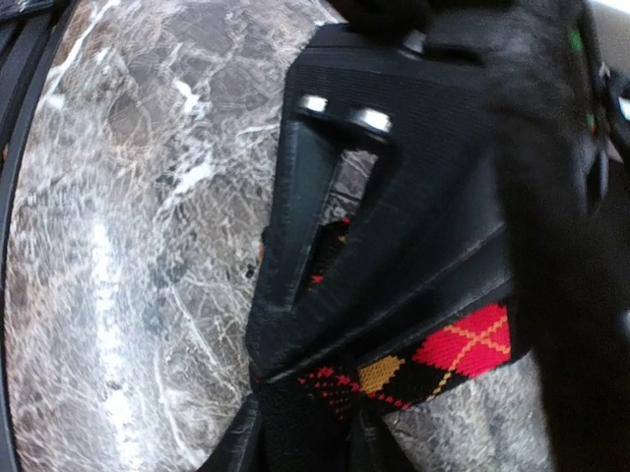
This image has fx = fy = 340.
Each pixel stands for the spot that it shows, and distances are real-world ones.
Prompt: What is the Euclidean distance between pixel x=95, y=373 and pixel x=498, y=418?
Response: 0.156 m

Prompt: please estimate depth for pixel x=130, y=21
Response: 0.167 m

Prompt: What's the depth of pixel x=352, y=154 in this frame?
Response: 0.152 m

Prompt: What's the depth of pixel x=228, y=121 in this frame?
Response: 0.145 m

